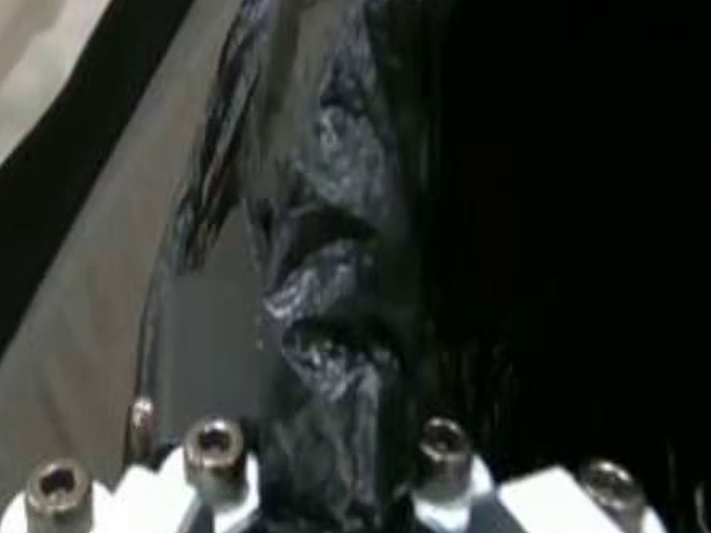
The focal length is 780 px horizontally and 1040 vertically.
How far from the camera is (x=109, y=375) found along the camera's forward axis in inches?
20.38

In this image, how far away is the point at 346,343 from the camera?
0.324ft

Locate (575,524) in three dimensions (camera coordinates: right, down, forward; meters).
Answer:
(0.022, 0.020, 0.086)

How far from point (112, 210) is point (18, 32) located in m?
0.17

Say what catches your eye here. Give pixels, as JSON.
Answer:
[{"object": "bin liner", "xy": [349, 168]}]

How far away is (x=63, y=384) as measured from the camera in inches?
18.49

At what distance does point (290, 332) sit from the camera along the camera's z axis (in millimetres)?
99

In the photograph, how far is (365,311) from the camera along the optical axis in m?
0.10

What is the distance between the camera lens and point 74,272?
1.565 feet

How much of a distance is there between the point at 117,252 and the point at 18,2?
197 mm

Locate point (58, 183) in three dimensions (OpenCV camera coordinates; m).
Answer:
(-0.183, -0.039, 0.464)

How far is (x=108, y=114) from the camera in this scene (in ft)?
1.69

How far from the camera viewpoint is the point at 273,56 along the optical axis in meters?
0.13
